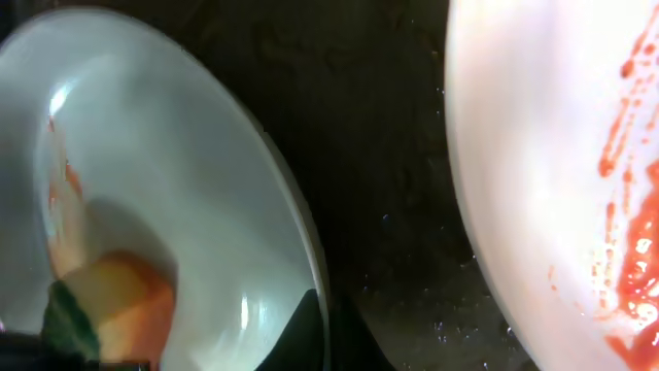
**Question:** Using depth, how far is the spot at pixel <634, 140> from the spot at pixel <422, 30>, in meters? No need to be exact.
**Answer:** 0.05 meters

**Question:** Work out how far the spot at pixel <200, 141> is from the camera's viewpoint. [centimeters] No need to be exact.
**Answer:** 11 centimeters

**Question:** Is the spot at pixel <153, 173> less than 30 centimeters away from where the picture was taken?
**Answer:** yes

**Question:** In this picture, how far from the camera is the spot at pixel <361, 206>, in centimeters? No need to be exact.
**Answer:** 10 centimeters

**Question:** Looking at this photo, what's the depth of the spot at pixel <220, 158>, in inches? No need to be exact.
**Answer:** 4 inches

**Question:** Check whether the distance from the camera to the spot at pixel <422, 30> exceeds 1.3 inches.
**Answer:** yes

